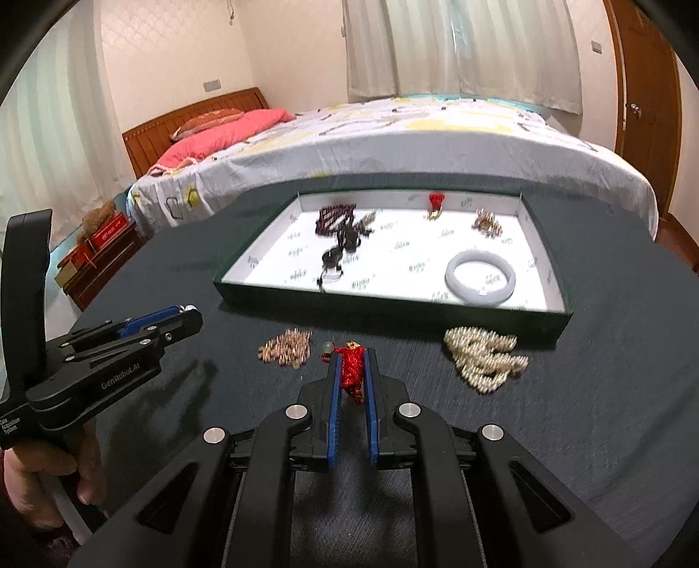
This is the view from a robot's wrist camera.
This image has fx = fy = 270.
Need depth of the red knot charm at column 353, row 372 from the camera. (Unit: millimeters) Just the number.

113

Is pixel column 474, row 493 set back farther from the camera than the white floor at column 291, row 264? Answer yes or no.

No

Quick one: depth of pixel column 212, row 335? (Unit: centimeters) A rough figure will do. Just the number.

24

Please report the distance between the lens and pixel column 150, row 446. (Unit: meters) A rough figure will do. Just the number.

0.15

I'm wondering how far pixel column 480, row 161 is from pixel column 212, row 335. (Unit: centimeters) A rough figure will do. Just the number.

53

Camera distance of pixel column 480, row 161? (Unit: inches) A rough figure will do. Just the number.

17

